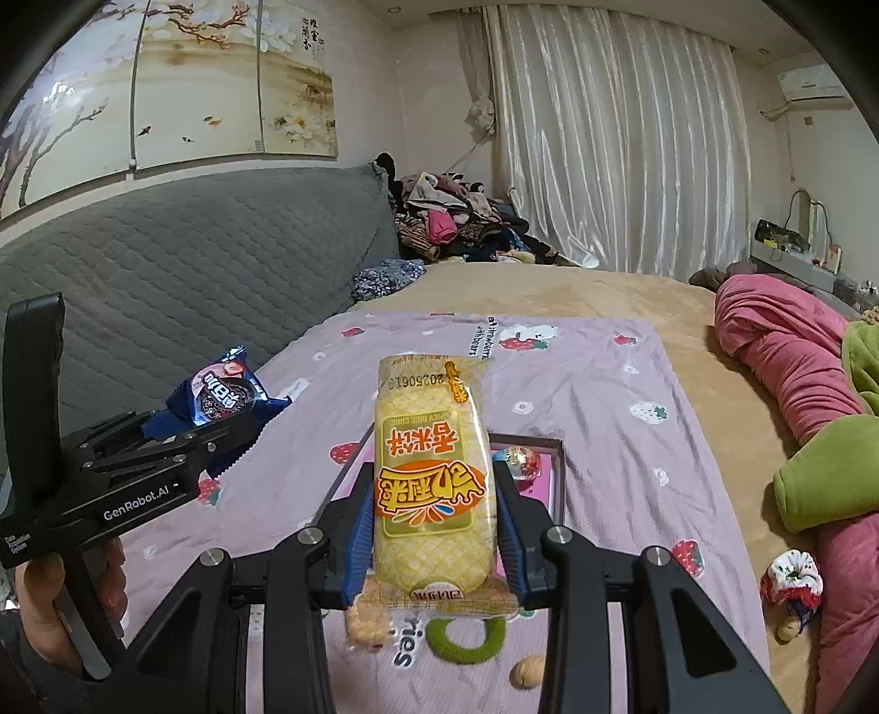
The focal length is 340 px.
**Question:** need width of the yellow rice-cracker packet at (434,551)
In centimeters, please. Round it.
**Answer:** 4

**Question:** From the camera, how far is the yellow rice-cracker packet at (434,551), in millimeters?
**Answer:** 87

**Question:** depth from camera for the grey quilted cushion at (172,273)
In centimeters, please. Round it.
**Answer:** 60

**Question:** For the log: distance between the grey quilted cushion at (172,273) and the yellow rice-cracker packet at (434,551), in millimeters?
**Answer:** 883

